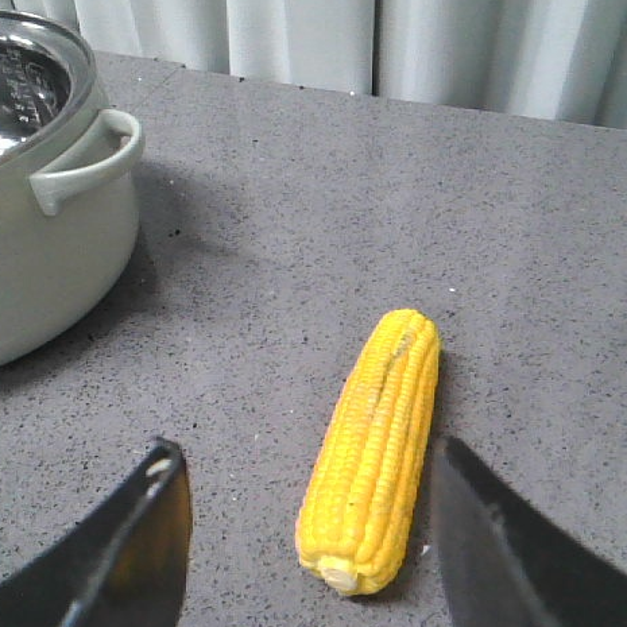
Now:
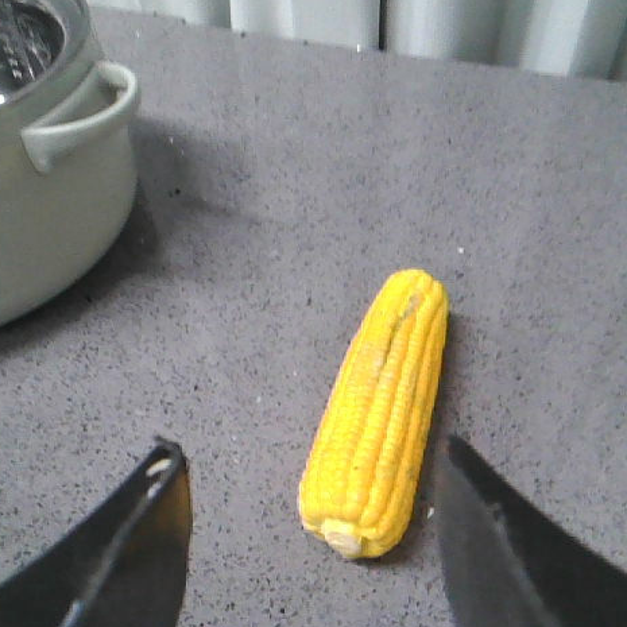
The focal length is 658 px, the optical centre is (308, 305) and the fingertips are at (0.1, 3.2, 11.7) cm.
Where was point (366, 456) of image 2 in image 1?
[361, 492]
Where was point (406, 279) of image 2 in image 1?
[399, 318]
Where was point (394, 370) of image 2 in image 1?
[388, 407]
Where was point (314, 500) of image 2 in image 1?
[311, 537]
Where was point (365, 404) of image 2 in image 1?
[360, 440]
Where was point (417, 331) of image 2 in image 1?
[410, 368]
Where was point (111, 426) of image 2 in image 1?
[111, 464]
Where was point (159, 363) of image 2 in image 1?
[159, 401]
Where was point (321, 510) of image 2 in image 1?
[318, 546]
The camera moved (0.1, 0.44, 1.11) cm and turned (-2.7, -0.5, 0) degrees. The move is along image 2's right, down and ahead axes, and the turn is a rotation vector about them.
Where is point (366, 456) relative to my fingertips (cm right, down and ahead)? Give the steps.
Match in image 1: (361, 492)
Lens distortion: small
Corrected for the turn = (361, 492) rotated by (2.7, 0.5, 0) degrees = (366, 459)
Parallax in y = 459 - 456 = 3 px, too small to triangulate
Depth by eye ≈ 27.3 cm
Right of the camera = (x - centre x) × depth / focal length = (366 - 308) × 27.3 / 658 = 2.4 cm
Down from the camera = (y - centre y) × depth / focal length = (456 - 305) × 27.3 / 658 = 6.3 cm
Offset = (right, down, depth) - fingertips = (2.4, 6.3, 27.3) - (0.1, 3.2, 11.7) = (2.3, 3.1, 15.6) cm
Would closing now pinch that exact spot? no
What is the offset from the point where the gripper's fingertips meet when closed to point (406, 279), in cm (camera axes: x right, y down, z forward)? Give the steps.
Match in image 1: (399, 318)
Lens distortion: small
Corrected for the turn = (399, 318) rotated by (2.7, 0.5, 0) degrees = (405, 287)
Parallax in y = 287 - 279 = 8 px, too small to triangulate
Depth by eye ≈ 35.3 cm
Right of the camera = (x - centre x) × depth / focal length = (406 - 308) × 35.3 / 658 = 5.3 cm
Down from the camera = (y - centre y) × depth / focal length = (279 - 305) × 35.3 / 658 = -1.4 cm
Offset = (right, down, depth) - fingertips = (5.3, -1.4, 35.3) - (0.1, 3.2, 11.7) = (5.2, -4.6, 23.6) cm
Would closing now pinch that exact spot? no
